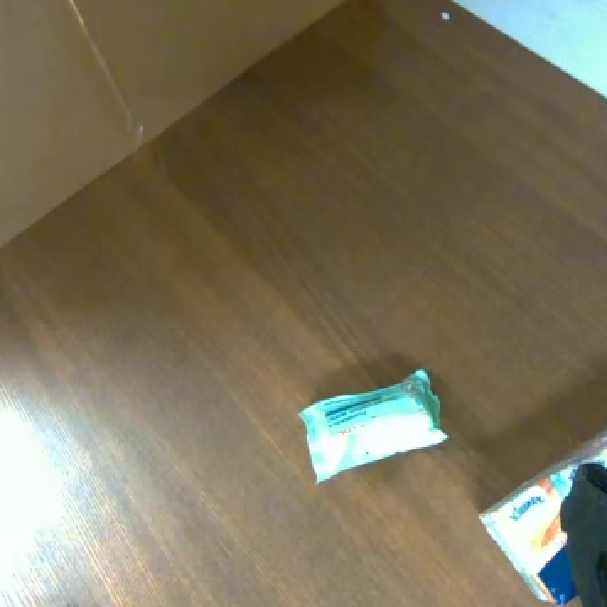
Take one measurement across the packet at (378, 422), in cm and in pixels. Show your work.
Actual size ≈ 11.4 cm
Edge pixels: (309, 445), (439, 403)
Size in pixels = √((439 - 309)² + (445 - 403)²) = 137 px
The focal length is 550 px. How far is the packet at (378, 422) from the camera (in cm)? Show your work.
Depth = focal length × actual size / size in pixels = 550 × 11.4 / 137 = 45.8 cm
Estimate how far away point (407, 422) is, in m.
0.438
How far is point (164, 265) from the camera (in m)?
0.576
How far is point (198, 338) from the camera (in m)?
0.539
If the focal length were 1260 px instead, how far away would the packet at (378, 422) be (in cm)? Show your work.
Depth = focal length × actual size / size in pixels = 1260 × 11.4 / 137 = 104.8 cm
